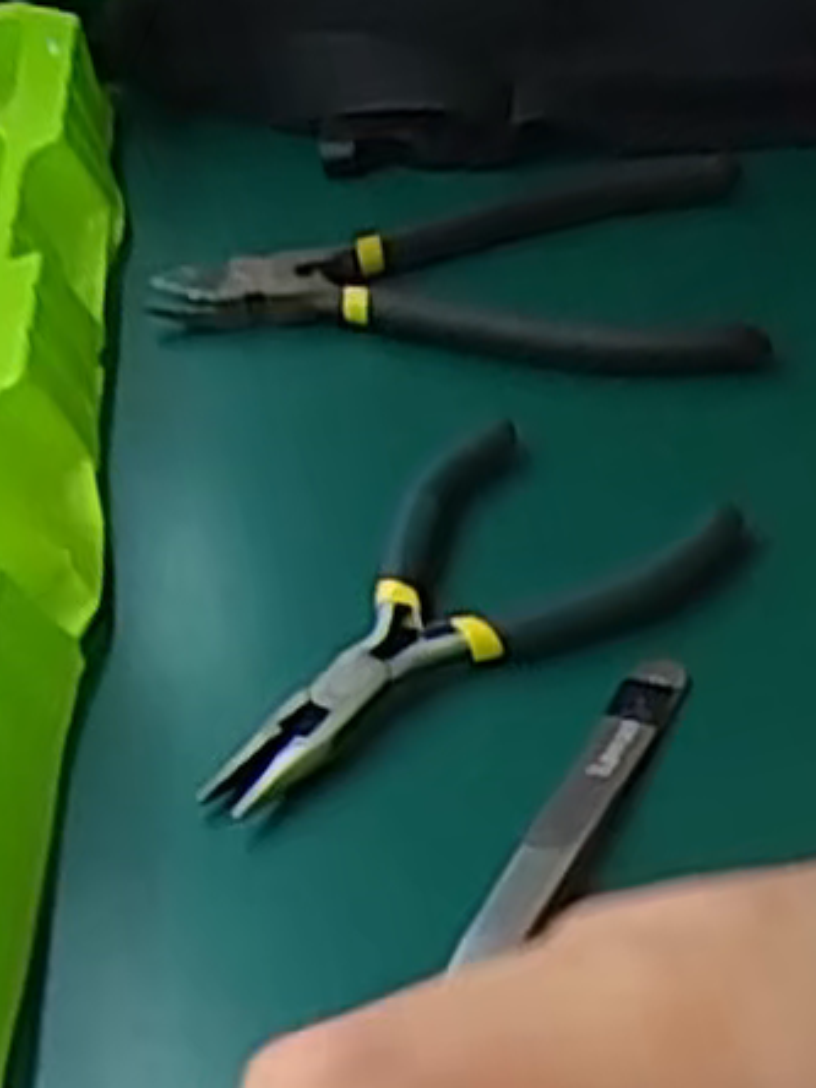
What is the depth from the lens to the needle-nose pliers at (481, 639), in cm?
35.3
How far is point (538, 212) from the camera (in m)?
0.46
